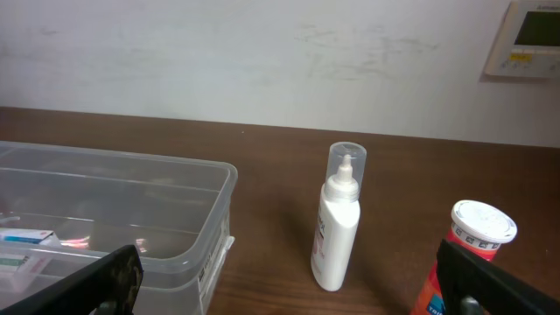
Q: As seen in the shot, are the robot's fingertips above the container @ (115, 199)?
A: no
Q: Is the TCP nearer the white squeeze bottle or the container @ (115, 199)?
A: the white squeeze bottle
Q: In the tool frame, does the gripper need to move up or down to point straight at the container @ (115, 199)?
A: down
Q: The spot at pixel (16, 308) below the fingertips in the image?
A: yes
